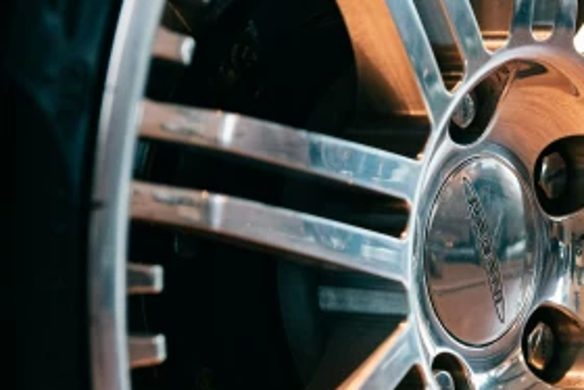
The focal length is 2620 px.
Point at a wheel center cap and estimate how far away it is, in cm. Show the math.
Position in the image: (480, 251)
Edge pixels: (476, 347), (484, 155)
Size in the image = √((484 − 476)² + (347 − 155)²) = 192 px
Real size ≈ 6.9 cm
Distance from the camera = focal length × real size / size in the image = 2620 × 6.9 / 192 = 94.2 cm
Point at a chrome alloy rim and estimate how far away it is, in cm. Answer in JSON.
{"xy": [497, 255], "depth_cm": 95.2}
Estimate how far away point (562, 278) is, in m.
0.991
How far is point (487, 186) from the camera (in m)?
0.948
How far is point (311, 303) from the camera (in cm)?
92.5
